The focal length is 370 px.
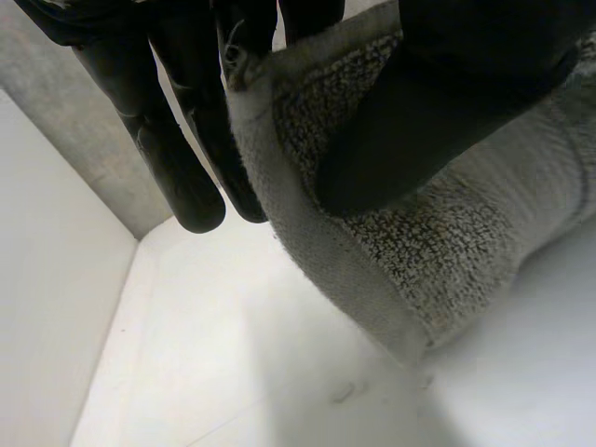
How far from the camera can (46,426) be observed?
1.085 ft

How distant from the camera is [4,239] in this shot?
0.412 m

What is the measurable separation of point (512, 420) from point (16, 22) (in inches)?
30.96

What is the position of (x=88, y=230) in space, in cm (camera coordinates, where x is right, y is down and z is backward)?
(-33.9, 0.6, -58.3)

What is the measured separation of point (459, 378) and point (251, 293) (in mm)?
224

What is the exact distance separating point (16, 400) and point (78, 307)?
150 mm

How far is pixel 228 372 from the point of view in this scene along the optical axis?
30.2 cm

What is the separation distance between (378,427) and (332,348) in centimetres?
7.0

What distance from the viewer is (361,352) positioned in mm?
255

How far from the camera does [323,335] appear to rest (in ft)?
0.935

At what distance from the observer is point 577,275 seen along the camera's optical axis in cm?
22.4

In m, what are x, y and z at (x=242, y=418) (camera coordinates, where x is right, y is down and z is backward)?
(-0.040, 0.136, -0.256)

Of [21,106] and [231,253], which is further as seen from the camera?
[21,106]

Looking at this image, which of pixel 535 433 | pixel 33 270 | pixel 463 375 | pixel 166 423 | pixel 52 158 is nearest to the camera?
pixel 535 433

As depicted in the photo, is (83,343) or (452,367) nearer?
(452,367)

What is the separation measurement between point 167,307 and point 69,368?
116 mm

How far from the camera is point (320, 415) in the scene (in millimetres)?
230

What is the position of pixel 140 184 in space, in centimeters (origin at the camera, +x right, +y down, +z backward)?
(-30.8, -8.1, -70.7)

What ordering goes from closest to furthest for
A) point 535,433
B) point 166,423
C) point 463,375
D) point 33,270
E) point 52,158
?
1. point 535,433
2. point 463,375
3. point 166,423
4. point 33,270
5. point 52,158

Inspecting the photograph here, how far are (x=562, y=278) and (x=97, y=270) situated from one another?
1.850 feet

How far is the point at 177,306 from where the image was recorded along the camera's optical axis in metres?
0.440

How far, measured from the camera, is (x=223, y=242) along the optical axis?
0.525 meters

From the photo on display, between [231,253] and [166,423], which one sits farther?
[231,253]
